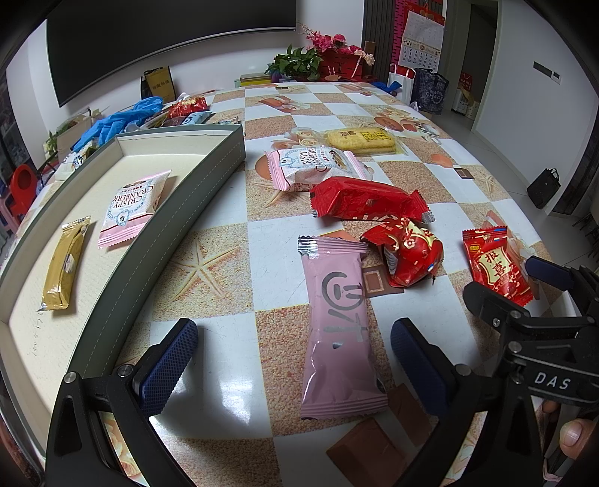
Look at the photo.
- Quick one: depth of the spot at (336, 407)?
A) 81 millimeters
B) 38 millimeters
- A)
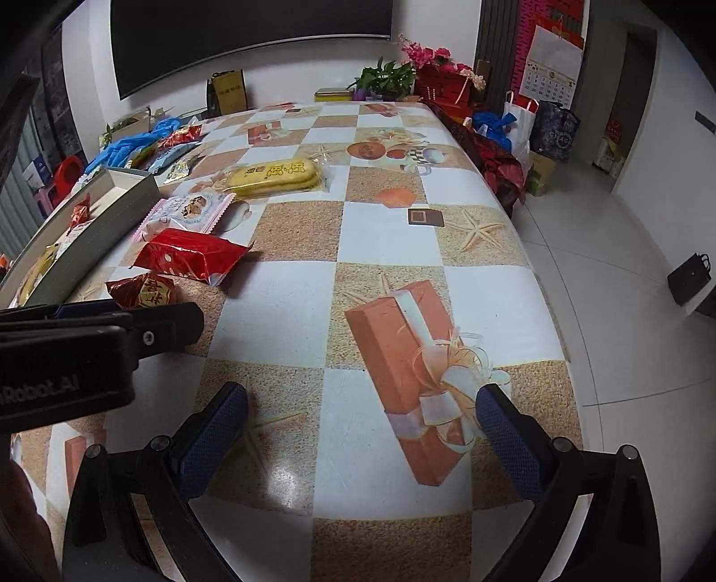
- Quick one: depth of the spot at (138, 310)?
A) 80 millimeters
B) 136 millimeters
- A)
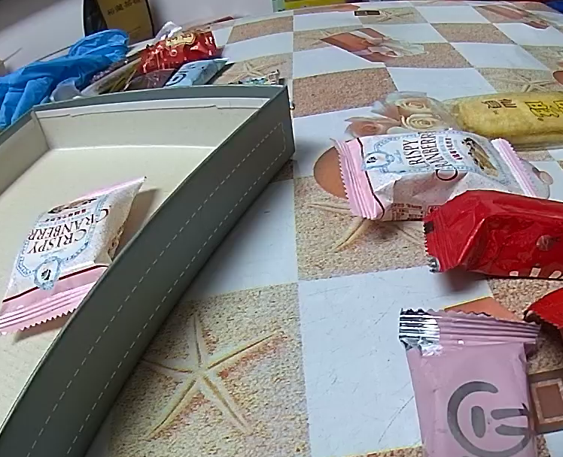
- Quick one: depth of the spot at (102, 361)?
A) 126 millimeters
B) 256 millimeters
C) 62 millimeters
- A)
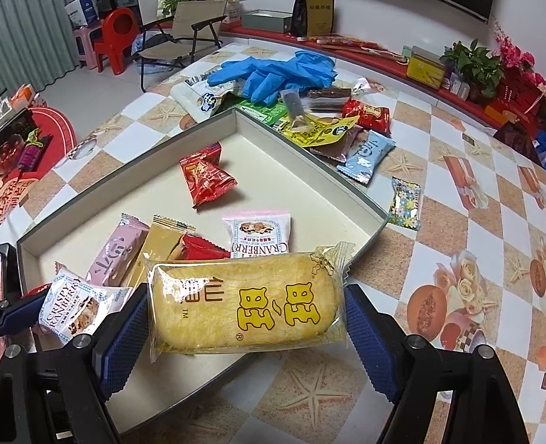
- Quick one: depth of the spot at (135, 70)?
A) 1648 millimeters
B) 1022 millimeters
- A)
